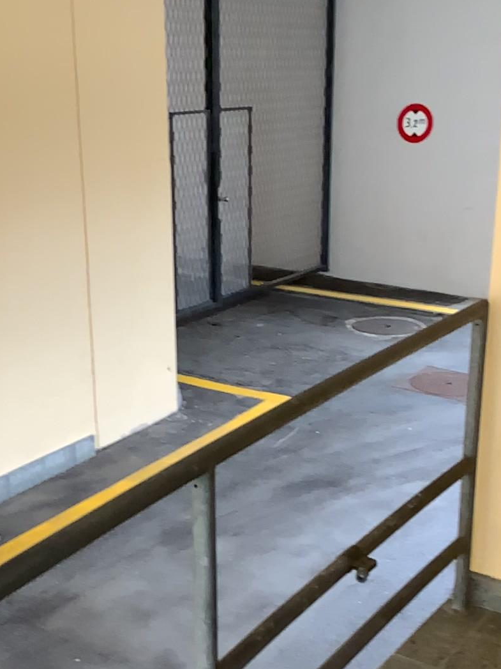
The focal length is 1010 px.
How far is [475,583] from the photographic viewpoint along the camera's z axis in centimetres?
311

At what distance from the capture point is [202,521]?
1.81 meters

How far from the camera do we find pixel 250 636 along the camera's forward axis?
1961mm

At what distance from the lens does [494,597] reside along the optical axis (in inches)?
121

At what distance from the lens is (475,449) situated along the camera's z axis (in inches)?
117

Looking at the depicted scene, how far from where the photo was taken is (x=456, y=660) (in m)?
2.78
